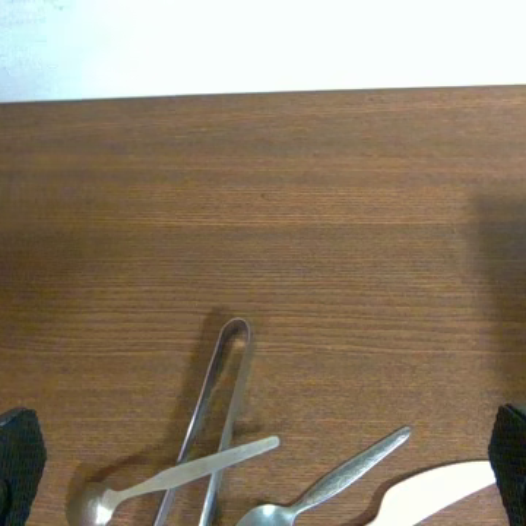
Suppose the small spoon located at (351,469) is moved to where the thin metal utensil located at (237,326) now sits. Which way does it go in the image, left or right?
Answer: Left
Which way should the wrist camera pan, right or left, to bring the small spoon located at (351,469) to the middle of the image?
Answer: Right
If this picture were rotated 90 degrees counterclockwise, which of the small spoon located at (351,469) or the thin metal utensil located at (237,326) would be further left?
Answer: The thin metal utensil
